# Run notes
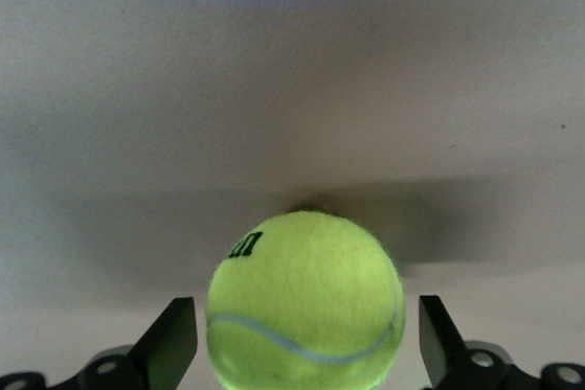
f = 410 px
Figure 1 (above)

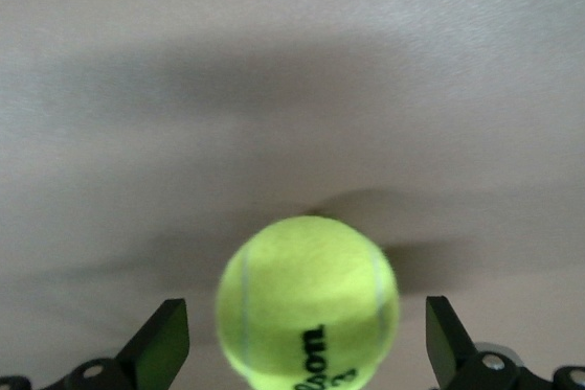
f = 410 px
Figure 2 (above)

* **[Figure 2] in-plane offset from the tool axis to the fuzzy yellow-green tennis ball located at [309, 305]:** 0.1 in right, 0.7 in up
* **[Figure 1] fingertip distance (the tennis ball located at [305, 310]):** 2.1 in
